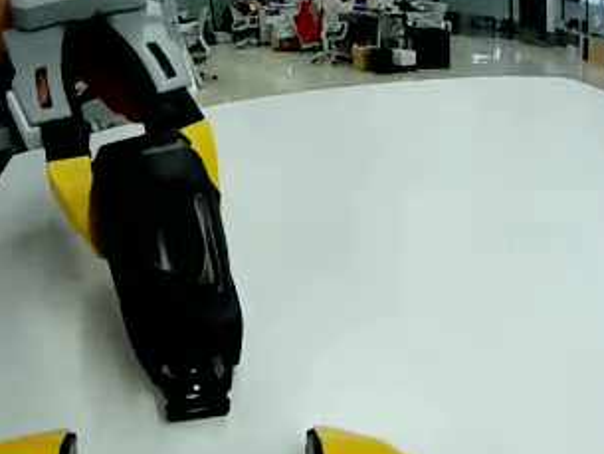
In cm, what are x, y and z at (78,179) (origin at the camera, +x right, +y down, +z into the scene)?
(-10.1, -2.3, 17.2)

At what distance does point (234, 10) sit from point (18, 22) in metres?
6.070

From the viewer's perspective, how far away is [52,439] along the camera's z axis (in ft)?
0.280

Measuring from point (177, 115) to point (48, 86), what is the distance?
0.069 meters

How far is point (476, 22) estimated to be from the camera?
17.556 ft

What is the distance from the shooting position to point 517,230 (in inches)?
10.03

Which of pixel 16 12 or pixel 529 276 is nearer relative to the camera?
pixel 16 12

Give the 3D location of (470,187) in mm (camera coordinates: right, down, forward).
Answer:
(133, -30, 309)

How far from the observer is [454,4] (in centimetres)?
524.7

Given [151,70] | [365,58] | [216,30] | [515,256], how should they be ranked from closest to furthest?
[151,70]
[515,256]
[365,58]
[216,30]

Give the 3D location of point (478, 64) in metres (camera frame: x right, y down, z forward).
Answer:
(2.098, -1.785, 4.232)

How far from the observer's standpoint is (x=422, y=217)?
0.272 m

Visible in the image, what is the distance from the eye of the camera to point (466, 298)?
20.1 cm

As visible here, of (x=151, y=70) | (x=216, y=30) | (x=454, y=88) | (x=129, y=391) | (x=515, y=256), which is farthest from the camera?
(x=216, y=30)

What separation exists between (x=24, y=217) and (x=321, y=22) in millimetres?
4951

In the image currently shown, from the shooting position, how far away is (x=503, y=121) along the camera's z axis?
0.463 m

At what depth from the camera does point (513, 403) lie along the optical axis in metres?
0.145

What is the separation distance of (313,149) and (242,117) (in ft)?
0.455

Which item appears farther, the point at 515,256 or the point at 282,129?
the point at 282,129

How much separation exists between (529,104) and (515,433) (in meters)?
0.568

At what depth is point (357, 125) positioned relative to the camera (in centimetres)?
43.9

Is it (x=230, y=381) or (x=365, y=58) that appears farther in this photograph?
(x=365, y=58)

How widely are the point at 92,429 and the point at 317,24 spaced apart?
5153mm
